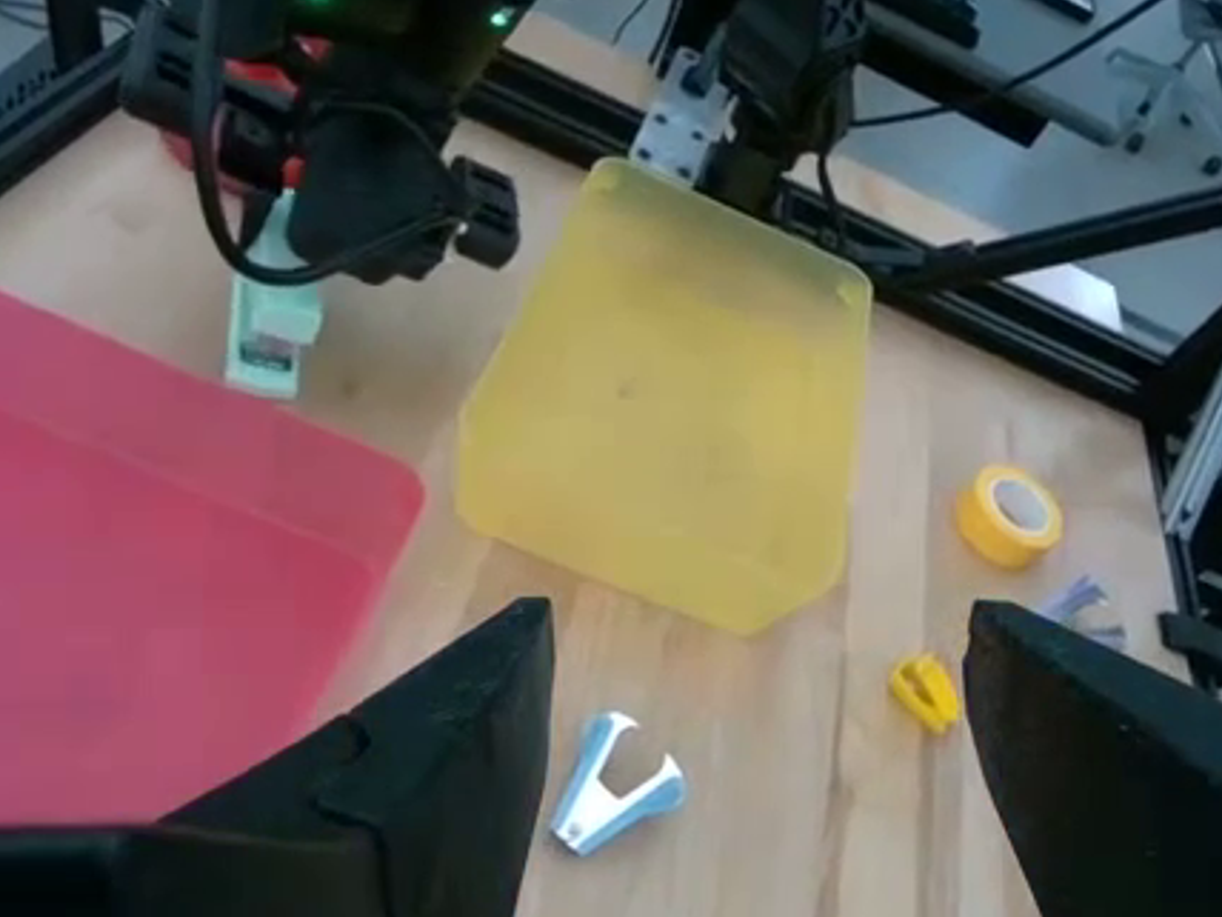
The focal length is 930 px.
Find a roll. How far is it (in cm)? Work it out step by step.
Location: (1012, 524)
Edges: (974, 483), (1044, 554)
Size in the image = √((1044 - 974)² + (554 - 483)²) = 100 px
Real size ≈ 5.8 cm
Depth = focal length × real size / size in the image = 930 × 5.8 / 100 = 53.9 cm
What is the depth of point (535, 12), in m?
0.743
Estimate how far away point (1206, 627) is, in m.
0.581
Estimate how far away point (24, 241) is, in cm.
45.2
